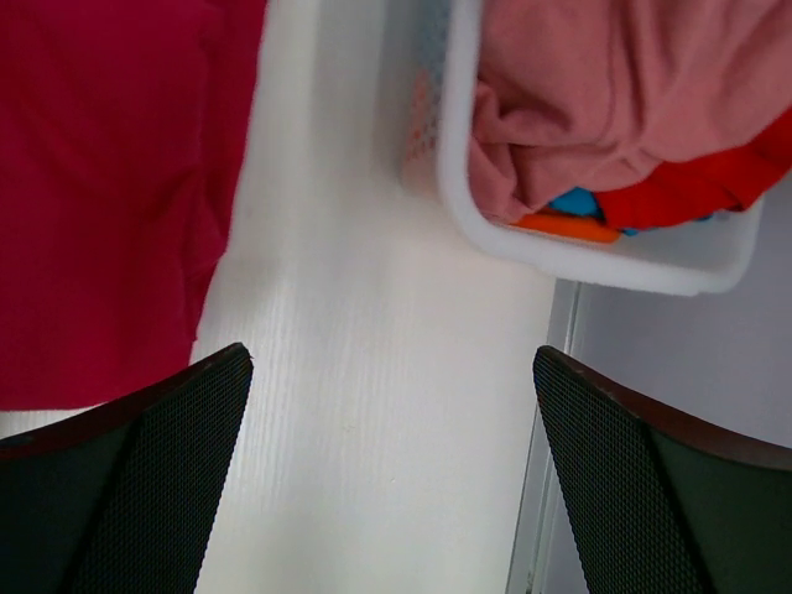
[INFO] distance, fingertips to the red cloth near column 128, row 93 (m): 0.150
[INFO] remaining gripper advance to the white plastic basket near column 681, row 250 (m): 0.158
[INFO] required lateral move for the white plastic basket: right
